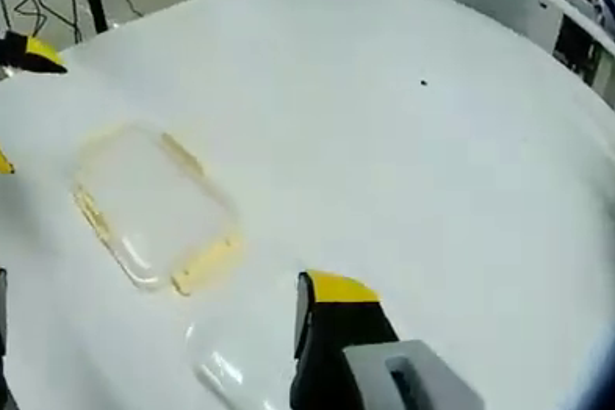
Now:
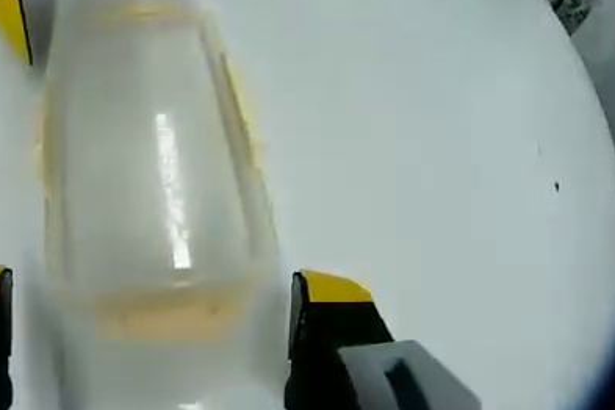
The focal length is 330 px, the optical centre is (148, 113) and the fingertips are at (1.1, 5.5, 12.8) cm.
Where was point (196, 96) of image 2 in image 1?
[161, 167]
